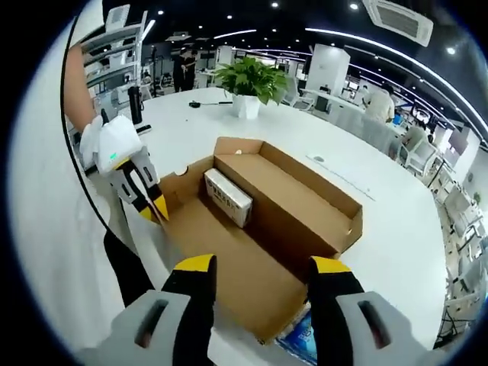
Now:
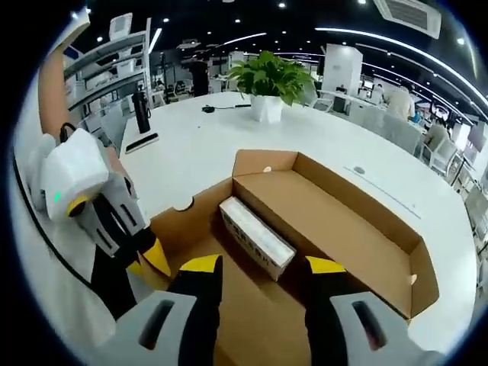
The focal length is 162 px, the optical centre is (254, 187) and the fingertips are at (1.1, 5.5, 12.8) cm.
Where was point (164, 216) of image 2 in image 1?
[167, 178]
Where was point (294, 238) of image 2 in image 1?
[254, 193]
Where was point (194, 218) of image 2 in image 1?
[187, 181]
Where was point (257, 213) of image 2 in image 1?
[229, 178]
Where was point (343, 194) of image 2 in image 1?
[298, 174]
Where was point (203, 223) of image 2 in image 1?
[192, 186]
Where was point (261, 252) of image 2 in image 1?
[230, 200]
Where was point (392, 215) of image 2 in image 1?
[335, 188]
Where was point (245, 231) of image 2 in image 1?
[221, 188]
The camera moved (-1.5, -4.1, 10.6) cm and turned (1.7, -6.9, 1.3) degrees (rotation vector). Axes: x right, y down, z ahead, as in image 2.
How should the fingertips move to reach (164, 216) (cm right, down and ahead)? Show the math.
In image 1: (167, 178)
Lens distortion: too large to triangulate
Estimated depth ~ 17.1 cm
Right of the camera ~ -10.9 cm
Down from the camera ~ 3.5 cm
Offset = (right, down, depth) - fingertips = (-10.9, 3.5, 17.1) - (1.1, 5.5, 12.8) = (-12.0, -2.0, 4.3) cm
Is that point where the fingertips would close? no
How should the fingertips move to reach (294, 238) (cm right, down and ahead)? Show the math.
In image 1: (254, 193)
Lens distortion: too large to triangulate
Estimated depth ~ 16.5 cm
Right of the camera ~ 4.3 cm
Down from the camera ~ 5.5 cm
Offset = (right, down, depth) - fingertips = (4.3, 5.5, 16.5) - (1.1, 5.5, 12.8) = (3.2, 0.0, 3.7) cm
Is that point where the fingertips would close? no
